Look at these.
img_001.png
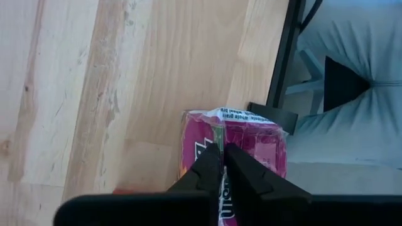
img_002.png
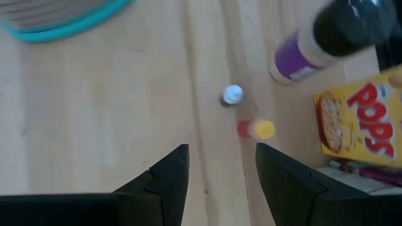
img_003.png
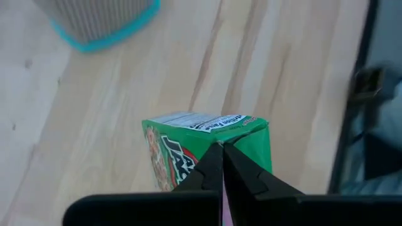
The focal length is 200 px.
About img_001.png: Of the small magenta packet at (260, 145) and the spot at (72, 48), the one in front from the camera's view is the small magenta packet at (260, 145).
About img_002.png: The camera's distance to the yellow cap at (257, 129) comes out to 0.17 meters.
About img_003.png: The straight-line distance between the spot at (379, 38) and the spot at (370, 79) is 0.10 meters.
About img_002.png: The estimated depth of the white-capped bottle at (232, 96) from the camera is 0.19 meters.
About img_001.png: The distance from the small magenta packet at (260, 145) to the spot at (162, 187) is 0.13 meters.
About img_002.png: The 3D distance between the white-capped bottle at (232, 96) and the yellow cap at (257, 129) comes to 0.04 meters.
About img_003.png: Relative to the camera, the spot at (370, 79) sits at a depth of 0.28 meters.
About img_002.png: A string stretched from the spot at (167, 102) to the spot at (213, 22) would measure 0.11 meters.
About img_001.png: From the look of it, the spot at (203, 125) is 0.12 meters from the camera.
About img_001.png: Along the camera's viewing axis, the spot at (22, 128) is 0.18 meters out.
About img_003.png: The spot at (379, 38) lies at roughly 0.33 meters from the camera.
